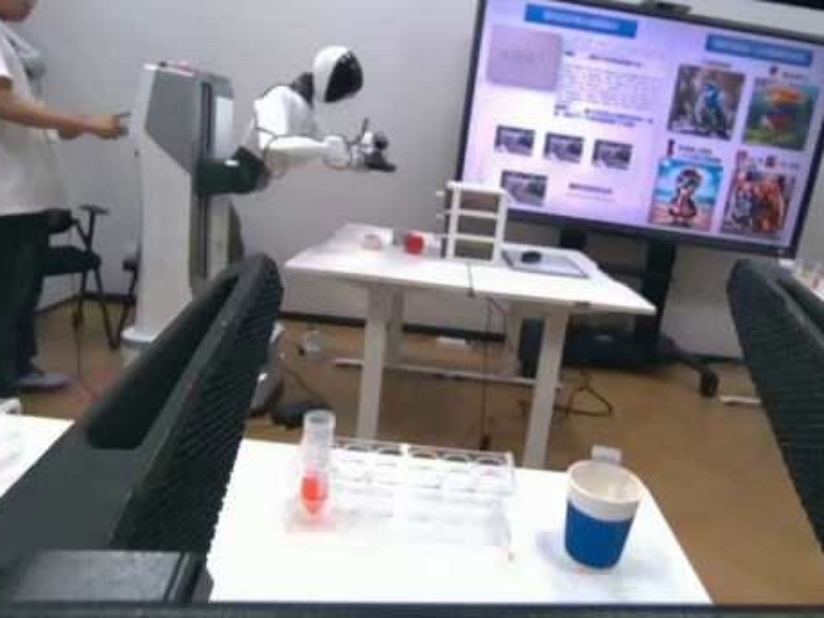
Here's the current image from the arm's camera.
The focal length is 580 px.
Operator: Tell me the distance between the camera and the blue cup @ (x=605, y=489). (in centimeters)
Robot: From the viewpoint of this photo, the blue cup @ (x=605, y=489) is 61.7 cm away.
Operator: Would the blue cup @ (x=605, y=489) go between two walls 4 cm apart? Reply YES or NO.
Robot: NO
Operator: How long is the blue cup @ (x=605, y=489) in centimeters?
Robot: Lengthwise, the blue cup @ (x=605, y=489) comes in at around 10.4 cm.
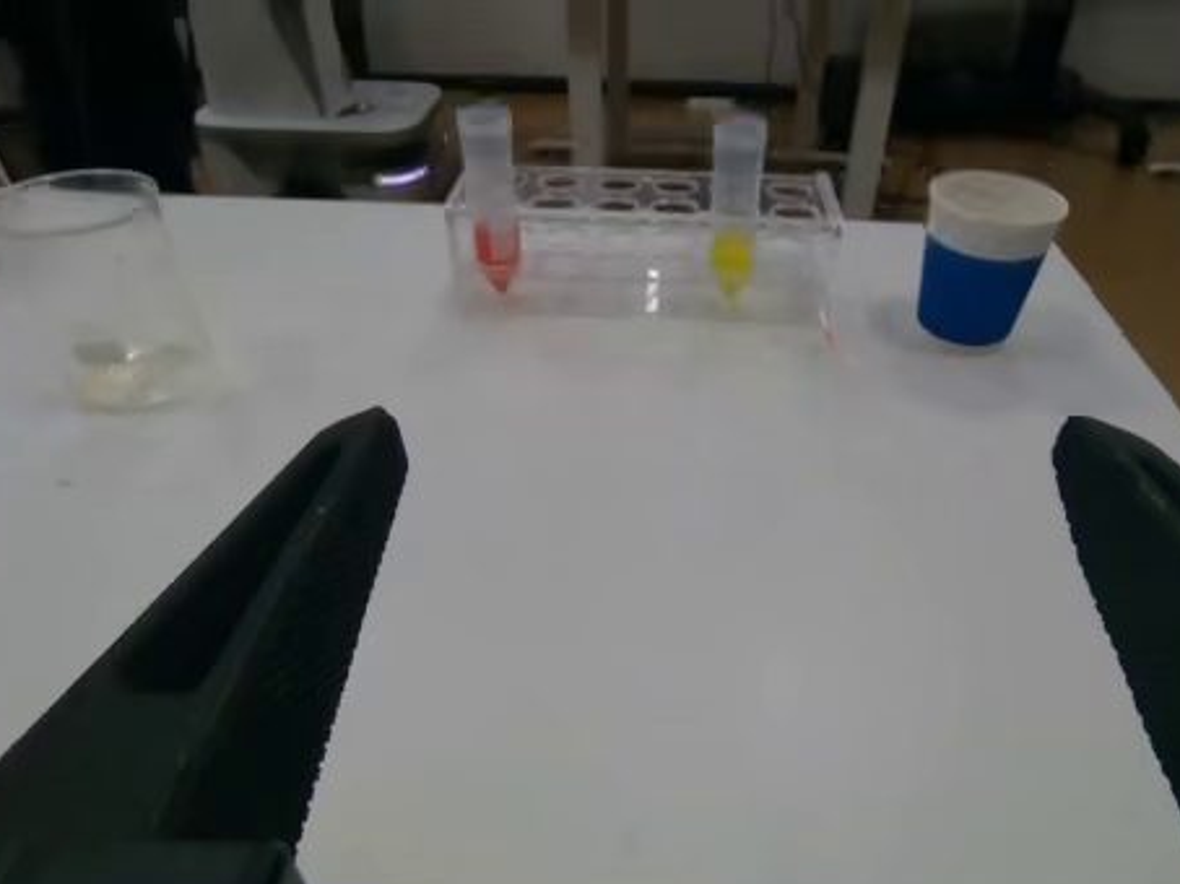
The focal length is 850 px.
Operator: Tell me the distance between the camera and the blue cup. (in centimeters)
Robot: From the viewpoint of this photo, the blue cup is 50.9 cm away.
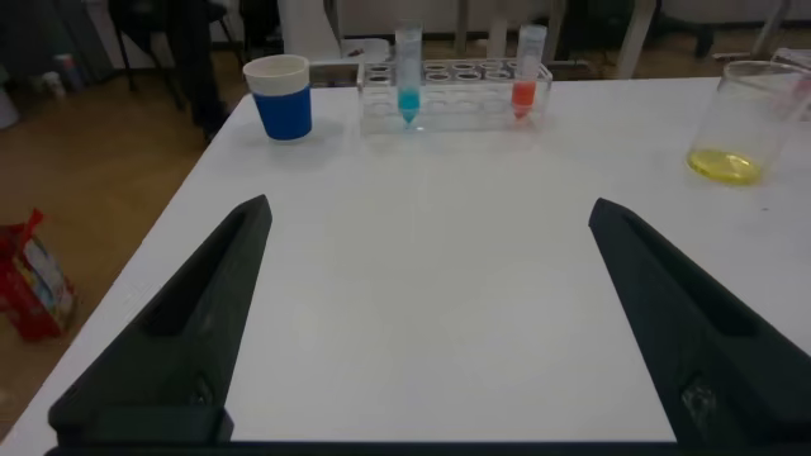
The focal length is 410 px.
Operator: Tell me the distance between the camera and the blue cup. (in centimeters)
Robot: From the viewpoint of this photo, the blue cup is 48.0 cm away.
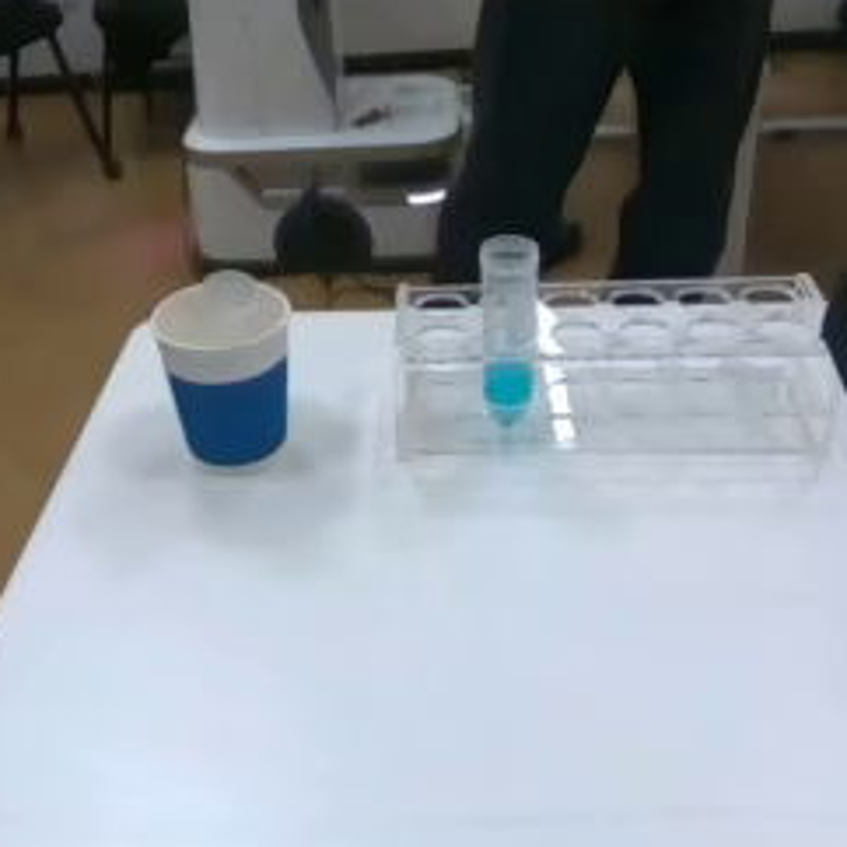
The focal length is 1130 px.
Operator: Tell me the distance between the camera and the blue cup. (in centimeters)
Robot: From the viewpoint of this photo, the blue cup is 64.7 cm away.
